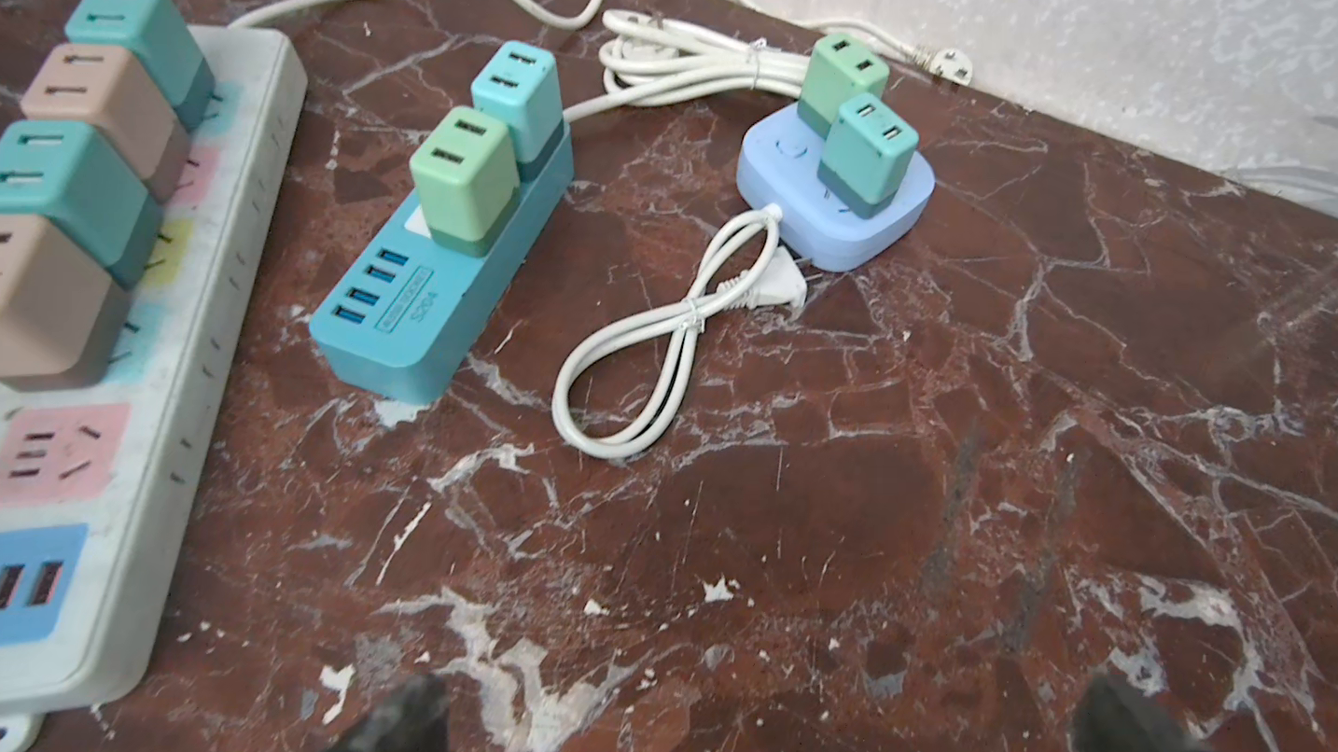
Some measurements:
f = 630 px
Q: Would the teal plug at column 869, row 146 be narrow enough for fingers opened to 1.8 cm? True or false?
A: False
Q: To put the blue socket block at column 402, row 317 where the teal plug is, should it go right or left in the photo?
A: Right
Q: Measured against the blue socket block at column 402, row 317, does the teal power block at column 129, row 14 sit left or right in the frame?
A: Left
